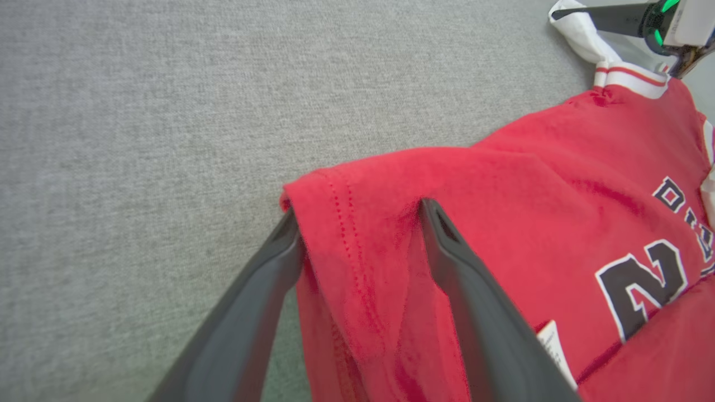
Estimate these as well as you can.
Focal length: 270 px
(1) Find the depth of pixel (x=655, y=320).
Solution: approx. 14.2 cm
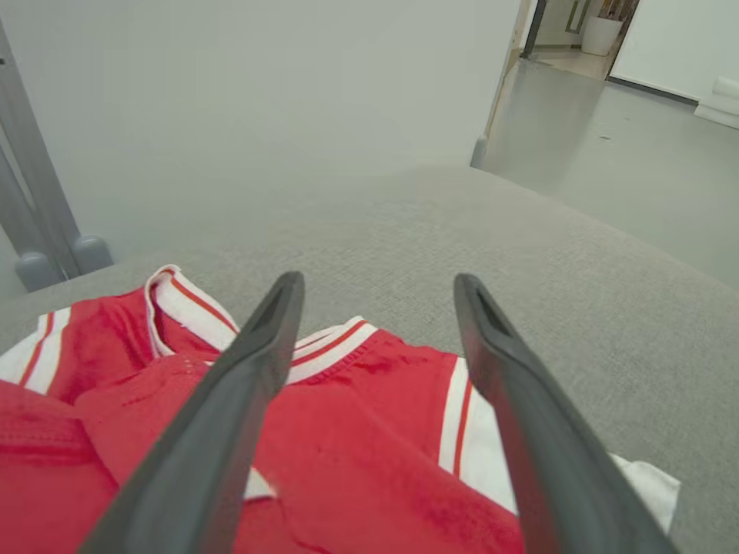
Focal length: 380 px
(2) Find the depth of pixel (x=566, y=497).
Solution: approx. 5.6 cm
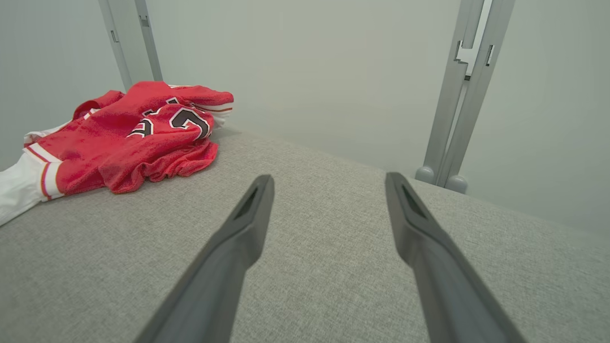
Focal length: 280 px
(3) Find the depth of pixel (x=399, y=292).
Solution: approx. 19.7 cm
